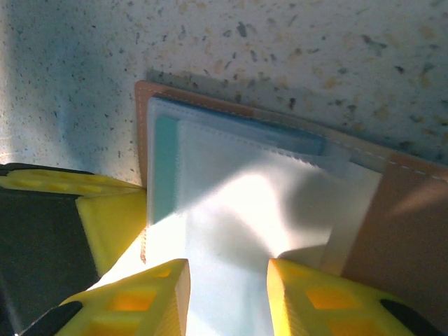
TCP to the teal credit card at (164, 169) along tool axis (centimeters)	3.7
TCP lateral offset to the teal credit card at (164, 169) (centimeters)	left by 2.7
